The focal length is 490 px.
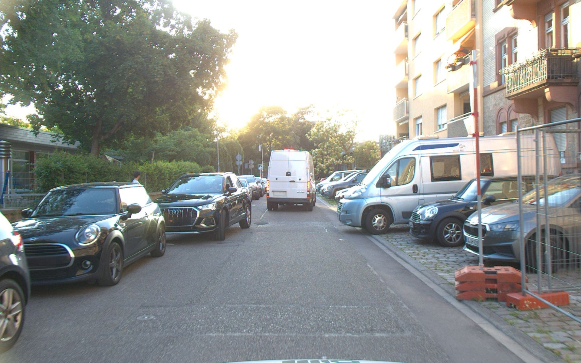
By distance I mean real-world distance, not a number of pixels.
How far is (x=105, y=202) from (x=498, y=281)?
7093mm

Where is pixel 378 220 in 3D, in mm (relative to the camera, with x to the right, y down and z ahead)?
(2202, 1065, 12972)

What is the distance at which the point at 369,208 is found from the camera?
13371 mm

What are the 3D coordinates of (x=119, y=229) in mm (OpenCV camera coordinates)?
(-2566, 712, 7125)

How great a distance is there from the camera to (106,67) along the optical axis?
20672 mm

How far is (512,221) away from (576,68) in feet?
34.4

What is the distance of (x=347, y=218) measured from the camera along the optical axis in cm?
1324

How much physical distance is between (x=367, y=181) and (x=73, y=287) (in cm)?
833

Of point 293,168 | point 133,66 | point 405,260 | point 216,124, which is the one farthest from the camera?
point 216,124

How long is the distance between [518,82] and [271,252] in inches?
496

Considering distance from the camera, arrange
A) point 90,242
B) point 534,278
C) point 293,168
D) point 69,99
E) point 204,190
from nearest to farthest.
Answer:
point 90,242 < point 534,278 < point 204,190 < point 293,168 < point 69,99

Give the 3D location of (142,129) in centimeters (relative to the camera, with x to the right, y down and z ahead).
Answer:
(-745, -231, 2385)

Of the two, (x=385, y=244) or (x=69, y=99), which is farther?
(x=69, y=99)

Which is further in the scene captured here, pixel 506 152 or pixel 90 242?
pixel 506 152

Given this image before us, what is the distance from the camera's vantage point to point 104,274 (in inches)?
262

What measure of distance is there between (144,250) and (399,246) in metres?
5.18

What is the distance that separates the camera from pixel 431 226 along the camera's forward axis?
34.8 ft

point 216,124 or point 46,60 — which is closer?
point 46,60

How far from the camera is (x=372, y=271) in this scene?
7.72m

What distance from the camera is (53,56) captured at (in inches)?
459

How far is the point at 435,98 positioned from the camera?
30.3 m

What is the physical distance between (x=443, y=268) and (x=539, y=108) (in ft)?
41.0

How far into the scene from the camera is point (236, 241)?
11.3 m
